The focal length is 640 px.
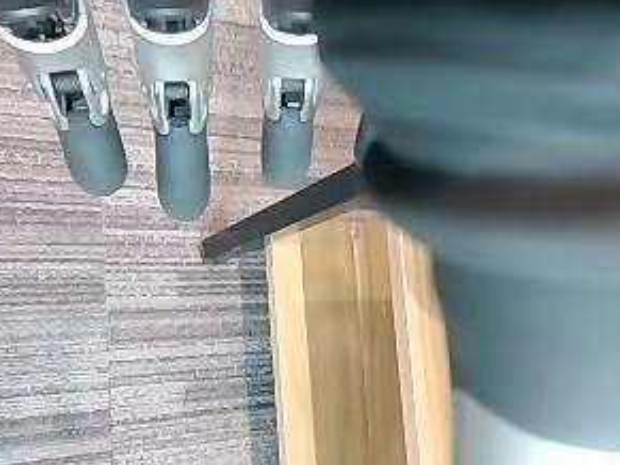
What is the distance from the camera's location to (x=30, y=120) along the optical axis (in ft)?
1.849

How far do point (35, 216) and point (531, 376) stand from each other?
548mm

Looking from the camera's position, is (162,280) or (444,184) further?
(162,280)

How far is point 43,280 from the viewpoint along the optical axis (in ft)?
1.783

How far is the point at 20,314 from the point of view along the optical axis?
0.526 m

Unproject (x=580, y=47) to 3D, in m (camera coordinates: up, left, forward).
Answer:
(0.014, -0.020, 0.054)

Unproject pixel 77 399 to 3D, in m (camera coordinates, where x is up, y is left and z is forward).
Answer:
(-0.148, 0.205, 0.540)

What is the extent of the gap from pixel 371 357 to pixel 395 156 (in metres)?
0.505

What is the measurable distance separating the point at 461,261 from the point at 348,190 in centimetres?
36.6

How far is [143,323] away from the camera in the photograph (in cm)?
58.8

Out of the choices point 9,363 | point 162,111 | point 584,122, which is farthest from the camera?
point 9,363

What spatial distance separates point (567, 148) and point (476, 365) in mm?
30

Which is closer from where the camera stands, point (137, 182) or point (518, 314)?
point (518, 314)

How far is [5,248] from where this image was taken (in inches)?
20.89

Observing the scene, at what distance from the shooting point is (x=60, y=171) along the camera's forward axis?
57.0cm

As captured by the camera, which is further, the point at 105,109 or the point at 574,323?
the point at 105,109

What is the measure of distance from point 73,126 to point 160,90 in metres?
0.026

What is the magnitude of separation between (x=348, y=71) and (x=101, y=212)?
1.818ft

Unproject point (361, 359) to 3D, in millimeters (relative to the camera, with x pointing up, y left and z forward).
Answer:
(-111, -44, 562)

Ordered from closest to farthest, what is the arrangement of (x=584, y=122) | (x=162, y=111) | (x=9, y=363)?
1. (x=584, y=122)
2. (x=162, y=111)
3. (x=9, y=363)

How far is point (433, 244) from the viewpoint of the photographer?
7.4cm

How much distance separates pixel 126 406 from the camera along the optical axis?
564 millimetres

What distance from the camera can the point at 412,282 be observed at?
1.383ft
